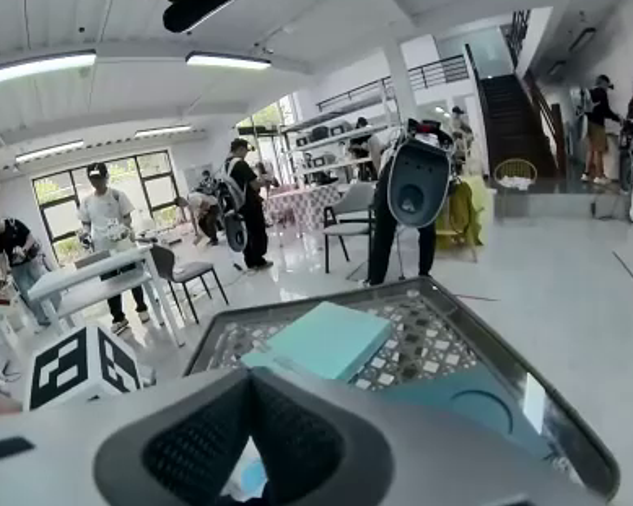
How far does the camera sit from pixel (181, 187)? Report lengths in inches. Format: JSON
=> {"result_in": 167.5}
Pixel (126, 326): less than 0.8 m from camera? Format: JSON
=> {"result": false}
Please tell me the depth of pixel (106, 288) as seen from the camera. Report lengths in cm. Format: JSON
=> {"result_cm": 128.8}
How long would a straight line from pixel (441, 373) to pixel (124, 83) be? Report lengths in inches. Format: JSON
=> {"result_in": 162.0}
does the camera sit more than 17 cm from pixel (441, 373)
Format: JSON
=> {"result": true}
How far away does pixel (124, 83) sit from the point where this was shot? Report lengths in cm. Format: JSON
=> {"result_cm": 223.0}
